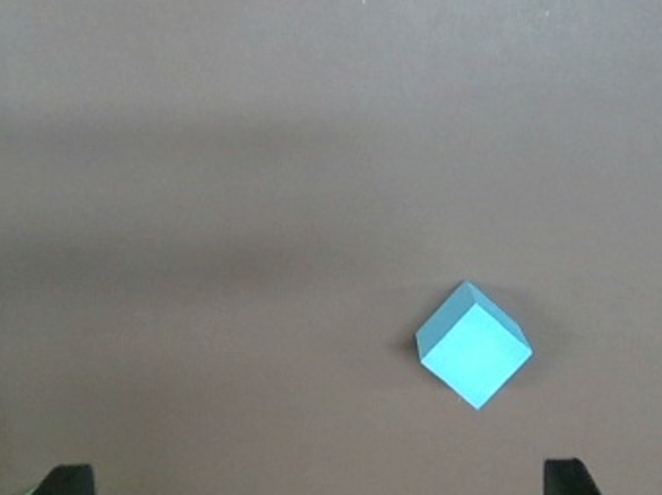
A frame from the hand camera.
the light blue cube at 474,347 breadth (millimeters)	76
